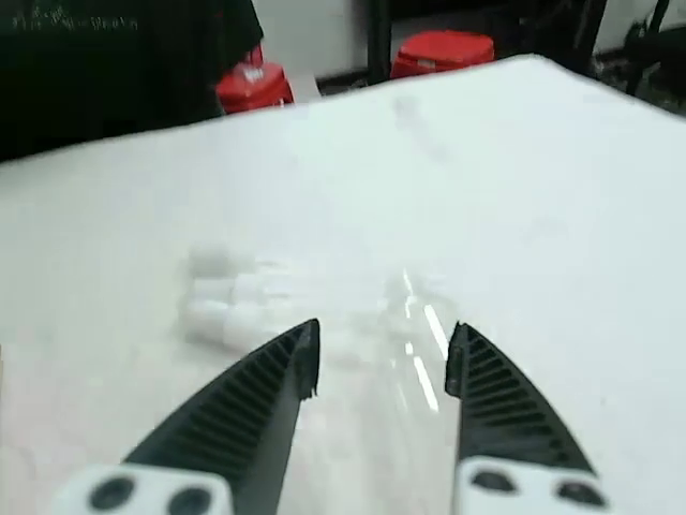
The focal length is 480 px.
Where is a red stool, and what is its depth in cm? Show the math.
Position in the image: (432, 50)
Endpoints: (397, 57), (492, 43)
Span in pixels = √((492 − 397)² + (57 − 43)²) = 96 px
Real span ≈ 30.5 cm
Depth = focal length × real span ÷ span in pixels = 480 × 30.5 ÷ 96 = 152.5 cm
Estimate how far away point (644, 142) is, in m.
0.384
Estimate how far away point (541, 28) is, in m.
1.852
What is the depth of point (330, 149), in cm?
38.6
